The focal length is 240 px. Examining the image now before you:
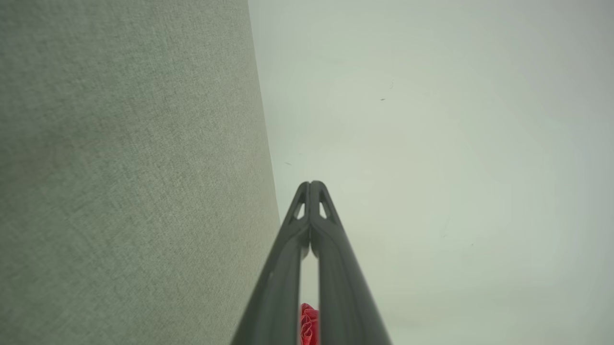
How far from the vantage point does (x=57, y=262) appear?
0.109m

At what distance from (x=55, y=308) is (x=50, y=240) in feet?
0.115

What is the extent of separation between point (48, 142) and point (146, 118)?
0.063m

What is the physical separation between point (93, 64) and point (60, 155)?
55mm

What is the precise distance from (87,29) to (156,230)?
13.0 centimetres

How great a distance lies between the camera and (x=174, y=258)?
18.6cm

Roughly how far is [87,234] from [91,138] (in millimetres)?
53

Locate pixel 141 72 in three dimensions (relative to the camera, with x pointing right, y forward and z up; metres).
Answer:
(-0.113, 0.154, 0.075)

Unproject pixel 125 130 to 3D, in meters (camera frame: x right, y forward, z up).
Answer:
(-0.117, 0.146, 0.033)

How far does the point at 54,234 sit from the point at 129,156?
2.37 inches

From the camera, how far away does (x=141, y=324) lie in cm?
15.7

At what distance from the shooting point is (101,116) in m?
0.130

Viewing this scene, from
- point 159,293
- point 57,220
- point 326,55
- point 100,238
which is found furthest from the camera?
point 326,55

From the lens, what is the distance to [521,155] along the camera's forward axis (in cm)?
48.4

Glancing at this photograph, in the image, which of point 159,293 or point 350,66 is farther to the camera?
point 350,66

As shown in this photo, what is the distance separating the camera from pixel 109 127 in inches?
5.32

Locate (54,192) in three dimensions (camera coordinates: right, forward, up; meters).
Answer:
(-0.124, 0.108, -0.005)

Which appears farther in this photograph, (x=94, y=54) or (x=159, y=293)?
(x=159, y=293)

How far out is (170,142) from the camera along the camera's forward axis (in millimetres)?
179

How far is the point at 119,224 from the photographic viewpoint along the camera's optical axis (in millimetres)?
142

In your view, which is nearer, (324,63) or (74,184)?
(74,184)

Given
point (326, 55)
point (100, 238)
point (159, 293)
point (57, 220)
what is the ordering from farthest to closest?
point (326, 55)
point (159, 293)
point (100, 238)
point (57, 220)

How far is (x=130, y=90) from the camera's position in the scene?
148 millimetres
